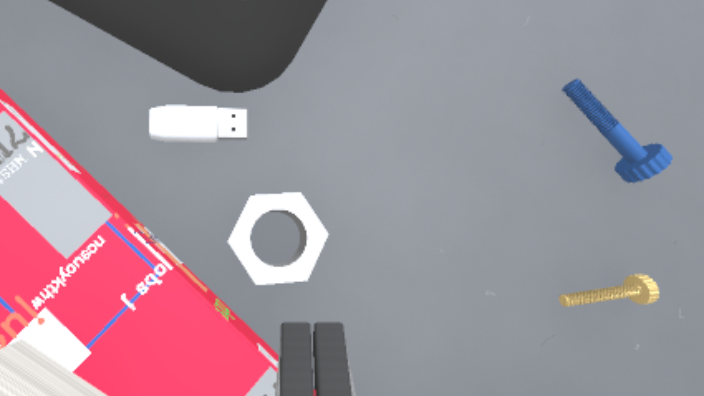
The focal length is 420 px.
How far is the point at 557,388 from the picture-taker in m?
0.20

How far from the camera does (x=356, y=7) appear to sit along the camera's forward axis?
0.619ft

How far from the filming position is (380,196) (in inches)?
7.22

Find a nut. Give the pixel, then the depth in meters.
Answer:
(310, 239), 0.156 meters

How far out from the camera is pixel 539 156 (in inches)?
8.08

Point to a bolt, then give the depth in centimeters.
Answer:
(630, 287), 20.1 centimeters

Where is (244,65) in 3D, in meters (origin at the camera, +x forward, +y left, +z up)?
(0.143, 0.038, 0.047)

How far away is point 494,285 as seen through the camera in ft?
0.63

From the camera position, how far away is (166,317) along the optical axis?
0.431 feet

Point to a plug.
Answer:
(197, 123)

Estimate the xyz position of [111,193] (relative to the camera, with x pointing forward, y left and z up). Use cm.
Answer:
(15.4, 9.4, 0.2)

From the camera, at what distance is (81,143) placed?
0.15 metres

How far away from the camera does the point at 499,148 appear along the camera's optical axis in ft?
0.66

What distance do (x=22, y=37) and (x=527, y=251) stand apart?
22.9 cm
